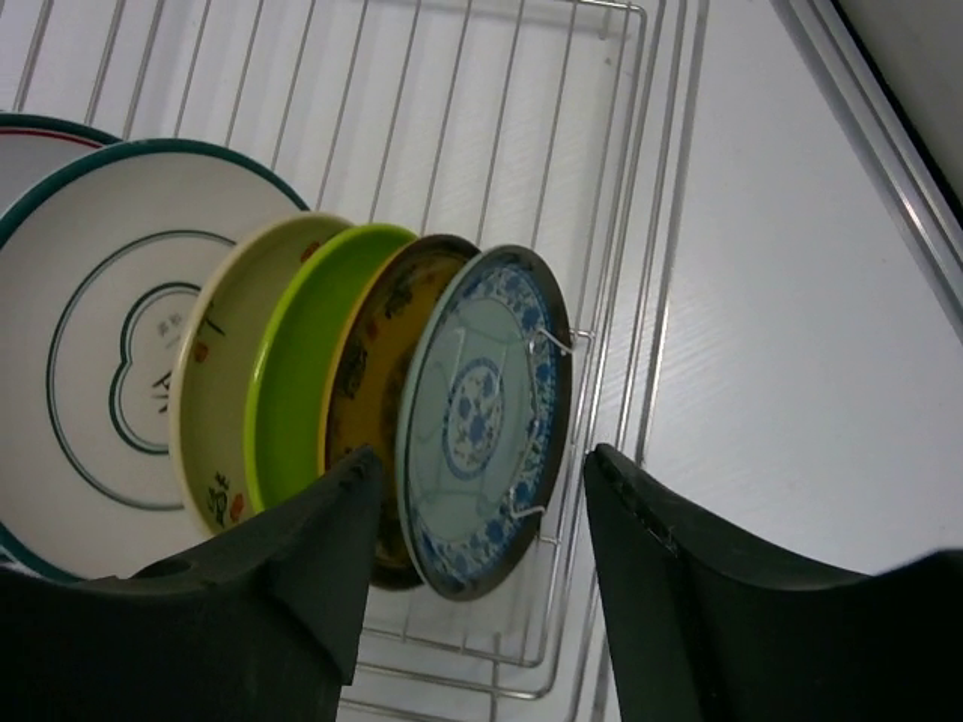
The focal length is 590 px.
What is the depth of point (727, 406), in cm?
31.5
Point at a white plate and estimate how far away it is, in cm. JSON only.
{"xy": [112, 247], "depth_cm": 19.8}
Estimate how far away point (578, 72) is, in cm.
33.9
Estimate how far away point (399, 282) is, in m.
0.22
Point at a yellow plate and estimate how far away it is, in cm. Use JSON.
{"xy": [393, 312], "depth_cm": 22.0}
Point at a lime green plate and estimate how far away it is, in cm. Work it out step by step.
Location: (312, 312)
Endpoints: (250, 500), (364, 225)
Apparent size = √((364 − 250)² + (500 − 225)²) = 298 px
Physical size ≈ 10.3 cm
Distance from the camera = focal length × physical size ÷ apparent size = 590 × 10.3 ÷ 298 = 20.4 cm
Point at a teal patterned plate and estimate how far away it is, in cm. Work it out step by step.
Location: (483, 421)
Endpoints: (456, 599), (510, 247)
Apparent size = √((510 − 456)² + (599 − 247)²) = 356 px
Physical size ≈ 13.9 cm
Distance from the camera = focal length × physical size ÷ apparent size = 590 × 13.9 ÷ 356 = 23.0 cm
